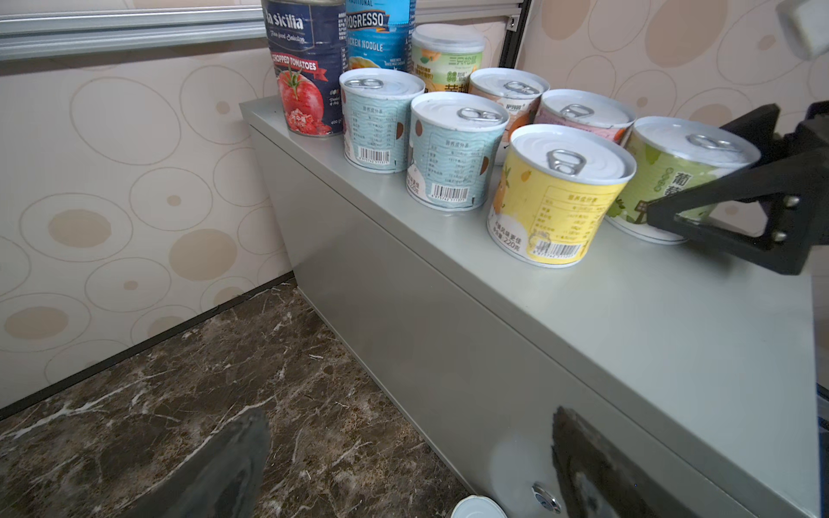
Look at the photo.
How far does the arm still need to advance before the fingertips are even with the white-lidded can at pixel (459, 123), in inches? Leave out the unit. 6.5
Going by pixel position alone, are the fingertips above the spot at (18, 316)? no
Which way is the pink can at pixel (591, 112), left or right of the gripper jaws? right
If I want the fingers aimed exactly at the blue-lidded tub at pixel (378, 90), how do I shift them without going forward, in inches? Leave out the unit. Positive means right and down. (-0.9, -3.8)
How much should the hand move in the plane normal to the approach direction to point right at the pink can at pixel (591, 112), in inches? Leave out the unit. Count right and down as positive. (5.9, -3.2)
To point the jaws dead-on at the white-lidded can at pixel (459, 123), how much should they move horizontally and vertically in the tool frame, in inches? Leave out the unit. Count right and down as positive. (1.5, -3.0)
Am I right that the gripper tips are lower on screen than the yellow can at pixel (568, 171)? yes
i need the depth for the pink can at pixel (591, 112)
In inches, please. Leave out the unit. 9.2
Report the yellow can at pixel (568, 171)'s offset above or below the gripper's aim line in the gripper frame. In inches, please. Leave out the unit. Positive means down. -2.2
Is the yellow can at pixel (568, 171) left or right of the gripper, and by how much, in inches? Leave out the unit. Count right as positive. 3.7
